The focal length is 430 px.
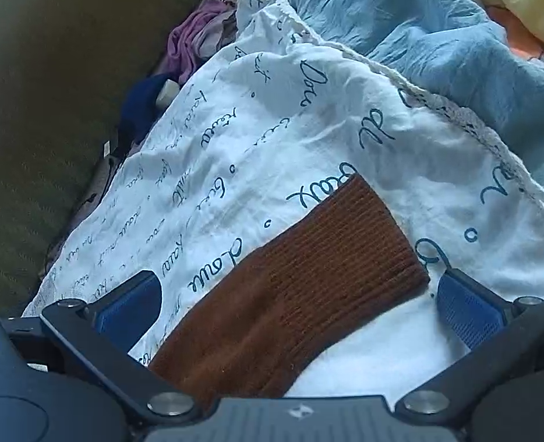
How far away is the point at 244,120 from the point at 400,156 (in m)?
0.153

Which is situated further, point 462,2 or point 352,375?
point 462,2

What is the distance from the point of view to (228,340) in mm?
193

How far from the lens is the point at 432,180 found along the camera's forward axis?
14.9 centimetres

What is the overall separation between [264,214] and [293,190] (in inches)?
0.81

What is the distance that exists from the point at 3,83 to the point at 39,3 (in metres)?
0.300

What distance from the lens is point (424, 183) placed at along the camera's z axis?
0.152 metres

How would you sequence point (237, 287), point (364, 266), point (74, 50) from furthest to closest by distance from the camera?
1. point (74, 50)
2. point (237, 287)
3. point (364, 266)

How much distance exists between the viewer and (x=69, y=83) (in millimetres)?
1218

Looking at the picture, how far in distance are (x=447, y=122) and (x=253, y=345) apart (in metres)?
0.118

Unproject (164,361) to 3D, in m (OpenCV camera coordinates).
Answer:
(-0.058, 0.076, 0.221)

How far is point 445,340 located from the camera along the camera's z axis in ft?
0.377

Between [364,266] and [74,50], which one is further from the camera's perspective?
[74,50]

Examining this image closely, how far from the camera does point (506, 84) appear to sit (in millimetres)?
128

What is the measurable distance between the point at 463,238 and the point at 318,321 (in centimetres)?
6.1

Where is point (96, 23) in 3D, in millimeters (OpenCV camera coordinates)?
(-597, -637, 1263)

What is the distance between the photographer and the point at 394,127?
17.1cm

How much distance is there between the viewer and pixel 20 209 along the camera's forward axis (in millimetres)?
1137

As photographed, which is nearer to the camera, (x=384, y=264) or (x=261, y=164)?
(x=384, y=264)

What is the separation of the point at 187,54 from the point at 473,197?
0.842m

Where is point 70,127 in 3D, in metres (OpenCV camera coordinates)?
(-0.627, -0.271, 1.225)

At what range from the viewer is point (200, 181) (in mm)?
321

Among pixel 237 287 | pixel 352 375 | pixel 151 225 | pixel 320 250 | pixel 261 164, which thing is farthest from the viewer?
pixel 151 225
